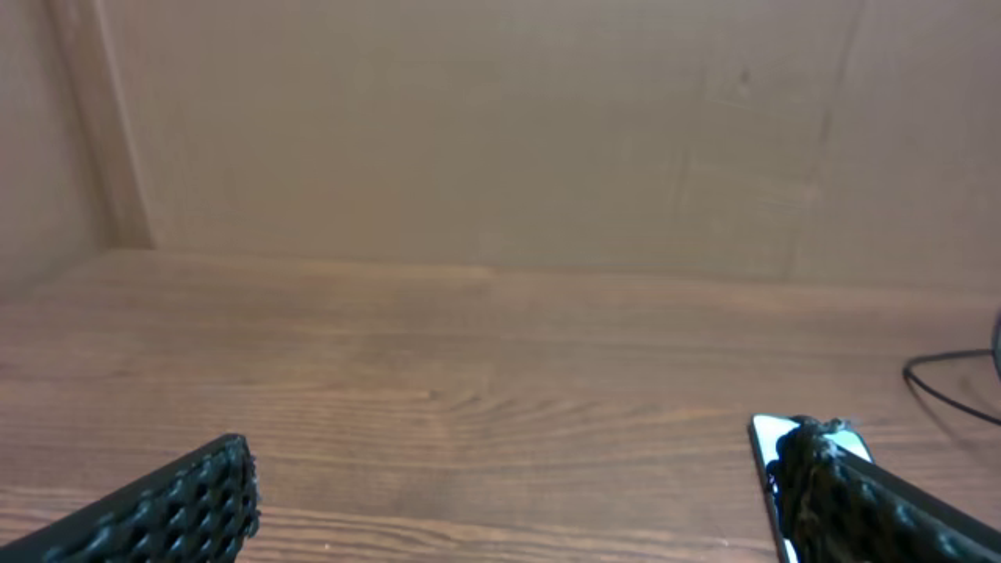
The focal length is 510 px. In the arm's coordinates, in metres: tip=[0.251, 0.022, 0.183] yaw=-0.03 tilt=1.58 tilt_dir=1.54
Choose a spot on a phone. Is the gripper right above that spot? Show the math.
Phone: at (770, 423)
Spot straight below the gripper: below the image
Error right in the image ≈ 0.210 m
Error up in the image ≈ 0.226 m
Image right, in the arm's axes = (cos(yaw), sin(yaw)) = (cos(-0.03), sin(-0.03)) = (1.000, -0.030)
Image up, in the arm's axes = (-sin(yaw), cos(yaw)) = (0.030, 1.000)
Move = error right × image right + error up × image up = 0.210 × (1.000, -0.030) + 0.226 × (0.030, 1.000) = (0.217, 0.220) m
Target = tip + move = (0.251, 0.022) + (0.217, 0.220) = (0.468, 0.242) m
Distance to move = √(0.217² + 0.220²) = 0.309 m
Lined up (within 0.02 m)? 0.309 ≥ 0.02, so no
